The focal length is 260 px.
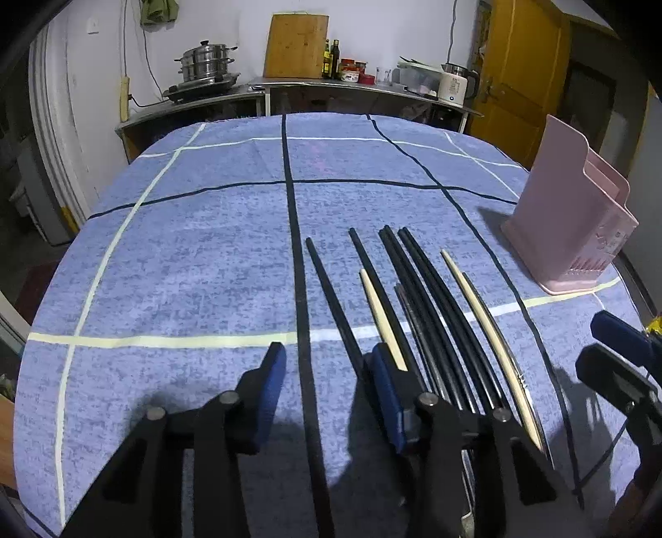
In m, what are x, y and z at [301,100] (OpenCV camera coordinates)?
(-0.144, -1.009, 1.131)

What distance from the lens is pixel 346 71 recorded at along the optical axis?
1.035m

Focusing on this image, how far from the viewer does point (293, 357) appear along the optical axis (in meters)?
0.124

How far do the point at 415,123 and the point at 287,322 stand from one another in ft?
1.618

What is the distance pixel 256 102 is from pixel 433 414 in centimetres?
119.1

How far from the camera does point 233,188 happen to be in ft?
0.717

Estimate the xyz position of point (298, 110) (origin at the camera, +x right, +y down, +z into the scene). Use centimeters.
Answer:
(-15.8, -96.5, 117.3)

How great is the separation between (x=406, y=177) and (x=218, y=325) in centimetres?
23.9

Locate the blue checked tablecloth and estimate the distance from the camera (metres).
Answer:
[199, 257], 0.161 metres

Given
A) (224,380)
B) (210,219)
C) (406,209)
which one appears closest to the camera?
(224,380)

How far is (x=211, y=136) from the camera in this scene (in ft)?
1.088

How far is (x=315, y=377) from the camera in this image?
0.387 ft

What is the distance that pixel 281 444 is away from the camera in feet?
0.313

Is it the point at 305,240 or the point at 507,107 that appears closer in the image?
the point at 305,240

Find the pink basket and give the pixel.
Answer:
(575, 232)

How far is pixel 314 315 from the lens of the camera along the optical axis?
141 millimetres

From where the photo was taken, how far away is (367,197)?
22.1 cm

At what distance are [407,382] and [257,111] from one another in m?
1.171

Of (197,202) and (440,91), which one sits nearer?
(197,202)
